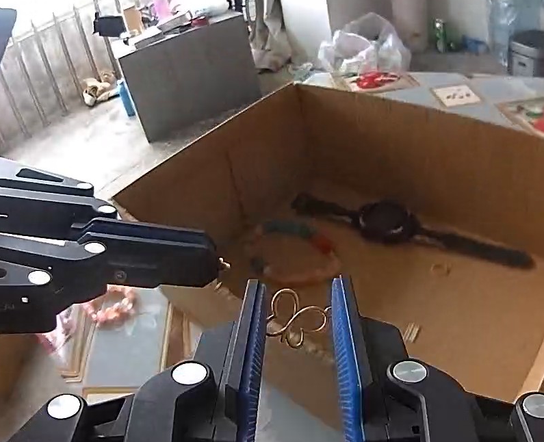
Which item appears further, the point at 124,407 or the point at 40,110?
the point at 40,110

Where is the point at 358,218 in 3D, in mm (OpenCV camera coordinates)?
(78, -2, 378)

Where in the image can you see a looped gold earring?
(293, 323)

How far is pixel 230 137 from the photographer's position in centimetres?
36.1

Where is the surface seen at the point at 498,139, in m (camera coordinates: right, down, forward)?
(0.167, -0.059, 0.275)

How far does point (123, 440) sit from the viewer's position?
0.068m

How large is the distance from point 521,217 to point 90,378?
0.374 metres

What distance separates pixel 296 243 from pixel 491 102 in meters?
0.361

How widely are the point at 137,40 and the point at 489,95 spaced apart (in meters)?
1.405

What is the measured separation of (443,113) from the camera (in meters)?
0.300

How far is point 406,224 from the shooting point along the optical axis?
351mm

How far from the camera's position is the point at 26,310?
11.4 cm

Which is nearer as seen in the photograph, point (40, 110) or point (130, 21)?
point (130, 21)

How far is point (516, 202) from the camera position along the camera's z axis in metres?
0.290

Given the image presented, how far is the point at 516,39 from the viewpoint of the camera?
144.2 cm

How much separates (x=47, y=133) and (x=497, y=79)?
2300 millimetres

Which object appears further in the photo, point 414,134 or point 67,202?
point 414,134

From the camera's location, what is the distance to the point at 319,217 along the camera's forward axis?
40.0 cm
